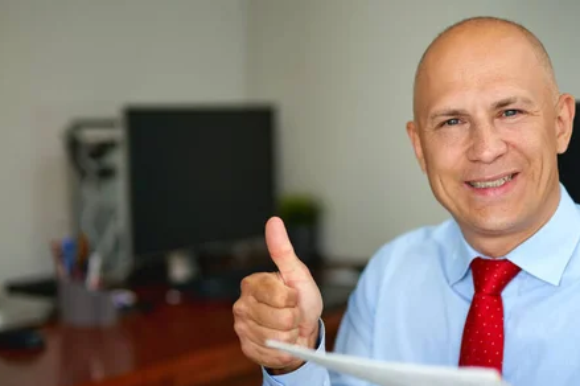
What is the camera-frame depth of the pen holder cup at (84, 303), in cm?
194.3
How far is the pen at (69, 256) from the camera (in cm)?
201.6
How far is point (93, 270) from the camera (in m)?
1.999
